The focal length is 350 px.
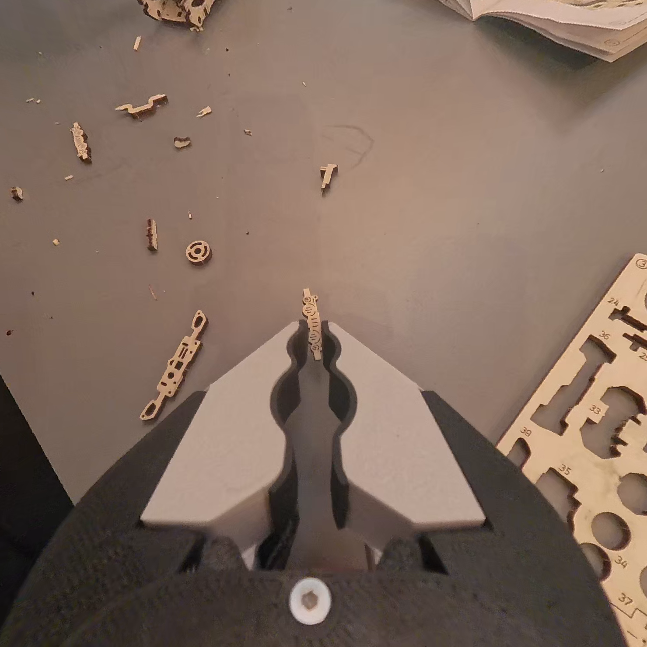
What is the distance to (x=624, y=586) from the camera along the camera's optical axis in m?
0.114

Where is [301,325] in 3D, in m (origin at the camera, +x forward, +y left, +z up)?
(0.126, 0.008, -0.002)

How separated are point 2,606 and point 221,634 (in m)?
0.178

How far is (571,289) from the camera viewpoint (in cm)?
16.3

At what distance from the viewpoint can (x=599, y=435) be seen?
0.137 meters

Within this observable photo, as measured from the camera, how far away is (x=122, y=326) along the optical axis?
0.578 feet

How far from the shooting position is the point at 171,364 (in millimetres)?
163

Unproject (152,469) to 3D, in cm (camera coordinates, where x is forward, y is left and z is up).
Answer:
(6.9, 3.5, -3.1)

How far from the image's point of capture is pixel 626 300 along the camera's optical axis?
155mm

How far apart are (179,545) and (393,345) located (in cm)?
12.2

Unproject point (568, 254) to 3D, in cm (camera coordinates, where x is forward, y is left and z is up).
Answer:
(17.0, -11.3, 2.9)

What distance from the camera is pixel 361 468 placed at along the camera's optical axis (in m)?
0.071

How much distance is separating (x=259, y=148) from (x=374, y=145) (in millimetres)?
65

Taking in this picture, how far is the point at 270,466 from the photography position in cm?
7.1

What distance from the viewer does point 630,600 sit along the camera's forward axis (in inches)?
4.42
